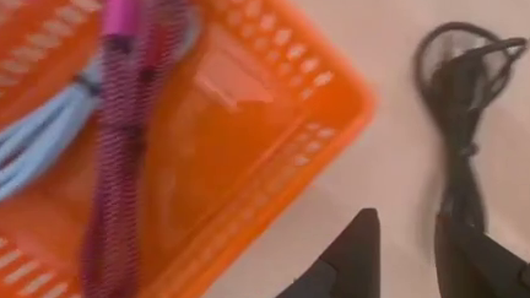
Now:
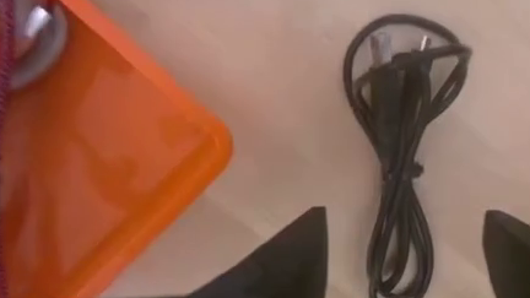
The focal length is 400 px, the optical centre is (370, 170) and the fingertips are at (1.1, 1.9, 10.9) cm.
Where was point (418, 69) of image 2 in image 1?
[480, 60]
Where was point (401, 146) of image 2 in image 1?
[464, 128]
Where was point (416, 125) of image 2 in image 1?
[475, 111]
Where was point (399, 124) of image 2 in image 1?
[462, 108]
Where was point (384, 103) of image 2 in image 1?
[454, 90]
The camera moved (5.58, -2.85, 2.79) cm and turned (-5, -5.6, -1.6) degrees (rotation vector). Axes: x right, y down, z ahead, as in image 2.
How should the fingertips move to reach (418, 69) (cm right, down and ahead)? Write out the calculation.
In image 1: (480, 60)
Lens distortion: small
Corrected for the turn = (480, 60) rotated by (5, 5.6, 1.6) degrees = (531, 21)
Disparity in x = 531 − 418 = 113 px
Pixels from centre = 531 − 370 = 161 px
Depth = (focal length × move right − pixels from centre × move ahead) ÷ disparity = (400 × 5.58 − 161 × 2.79) ÷ 113 = (2232 − 449.19) ÷ 113 = 1782.81 ÷ 113 = 15.8 cm
Right of the camera = (x − centre x) × depth ÷ focal length = (418 − 370) × 15.8 ÷ 400 = 1.9 cm
Down from the camera = (y − centre y) × depth ÷ focal length = (69 − 170) × 15.8 ÷ 400 = -4.0 cm
Offset = (right, down, depth) − fingertips = (1.9, -4.0, 15.8) − (1.1, 1.9, 10.9) = (0.8, -5.9, 4.9) cm
Between the fingers? no
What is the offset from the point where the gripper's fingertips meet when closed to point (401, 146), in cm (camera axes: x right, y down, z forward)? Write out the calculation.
In image 1: (464, 128)
Lens distortion: small
Corrected for the turn = (464, 128) rotated by (5, 5.6, 1.6) degrees = (510, 94)
Disparity in x = 510 − 401 = 109 px
Pixels from centre = 510 − 370 = 140 px
Depth = (focal length × move right − pixels from centre × move ahead) ÷ disparity = (400 × 5.58 − 140 × 2.79) ÷ 109 = (2232 − 390.6) ÷ 109 = 1841.4 ÷ 109 = 16.9 cm
Right of the camera = (x − centre x) × depth ÷ focal length = (401 − 370) × 16.9 ÷ 400 = 1.3 cm
Down from the camera = (y − centre y) × depth ÷ focal length = (146 − 170) × 16.9 ÷ 400 = -1.0 cm
Offset = (right, down, depth) − fingertips = (1.3, -1.0, 16.9) − (1.1, 1.9, 10.9) = (0.2, -2.9, 6.0) cm
Between the fingers? no
